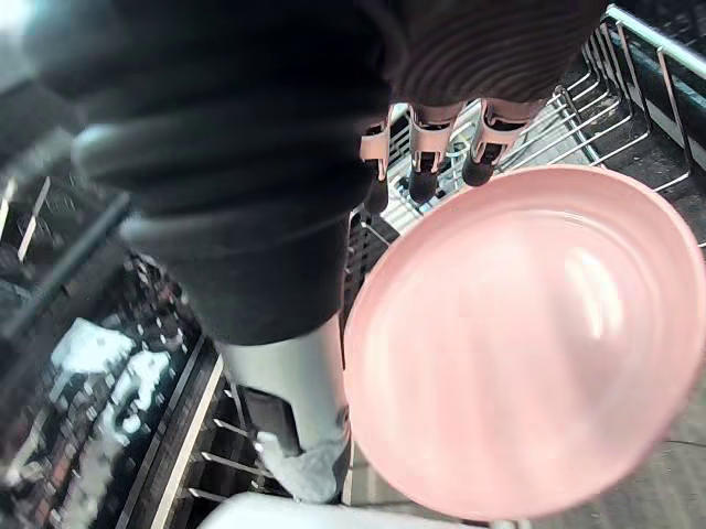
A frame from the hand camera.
Give me the depth of the point at <480, 175>. (Unit: m) Return JSON. -> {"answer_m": 0.175}
How far back from the lens is the point at <544, 47>, in m? Return JSON. -> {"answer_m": 0.057}
i need the depth for the point at <247, 155>
(Unit: m) Return JSON. -> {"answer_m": 0.051}
